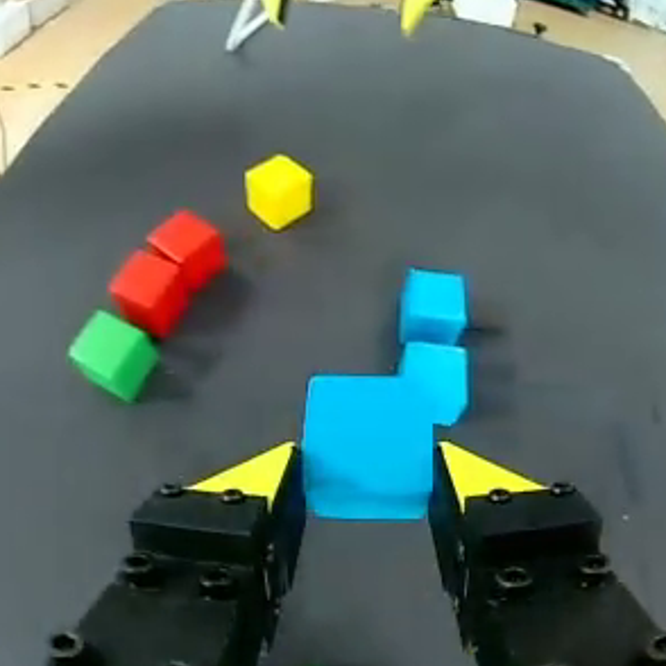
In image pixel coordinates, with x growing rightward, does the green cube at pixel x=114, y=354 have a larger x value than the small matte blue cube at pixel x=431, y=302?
no
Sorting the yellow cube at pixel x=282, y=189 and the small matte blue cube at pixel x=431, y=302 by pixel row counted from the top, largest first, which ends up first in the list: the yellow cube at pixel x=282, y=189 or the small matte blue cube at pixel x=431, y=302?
the small matte blue cube
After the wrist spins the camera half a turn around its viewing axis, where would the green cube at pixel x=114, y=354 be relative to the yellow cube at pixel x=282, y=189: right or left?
right
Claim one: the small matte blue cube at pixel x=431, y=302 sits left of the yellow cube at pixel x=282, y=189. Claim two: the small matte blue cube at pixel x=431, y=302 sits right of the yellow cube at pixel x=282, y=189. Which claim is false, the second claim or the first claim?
the first claim
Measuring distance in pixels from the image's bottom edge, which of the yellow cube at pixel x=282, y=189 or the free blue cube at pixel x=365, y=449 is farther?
the yellow cube
